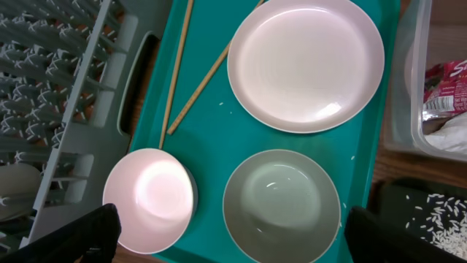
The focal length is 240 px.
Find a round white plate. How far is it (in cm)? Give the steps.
Position in the image: (305, 62)
Edge pixels: (228, 66), (383, 66)
Span in pixels = 383 - 228 = 155 px
Actual span ≈ 18.3 cm
Distance from the camera = focal length * actual span / span in pixels = 240 * 18.3 / 155 = 28.3 cm
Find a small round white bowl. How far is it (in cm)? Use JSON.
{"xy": [151, 192], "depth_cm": 31.5}
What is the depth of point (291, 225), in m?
0.276
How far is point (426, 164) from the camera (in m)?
0.262
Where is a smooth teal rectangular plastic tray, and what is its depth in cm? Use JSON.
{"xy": [220, 136], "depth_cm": 31.9}
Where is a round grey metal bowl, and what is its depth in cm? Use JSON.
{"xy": [282, 204], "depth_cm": 28.3}
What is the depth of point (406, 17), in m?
0.251
